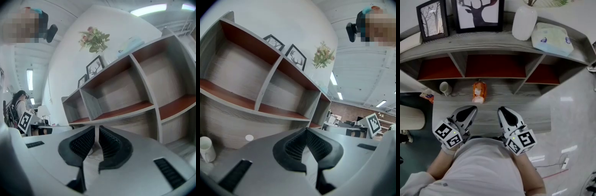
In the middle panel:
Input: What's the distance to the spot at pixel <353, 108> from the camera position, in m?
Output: Close to 3.19 meters.
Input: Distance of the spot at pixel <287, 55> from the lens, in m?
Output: Depth: 0.29 meters.
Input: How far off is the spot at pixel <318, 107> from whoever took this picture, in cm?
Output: It's roughly 62 centimeters from the lens.
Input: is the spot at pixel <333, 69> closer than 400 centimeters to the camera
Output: Yes
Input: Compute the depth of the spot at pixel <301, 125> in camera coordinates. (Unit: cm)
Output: Maybe 40 centimeters.
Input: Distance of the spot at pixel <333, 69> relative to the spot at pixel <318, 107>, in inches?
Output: Close to 87 inches.
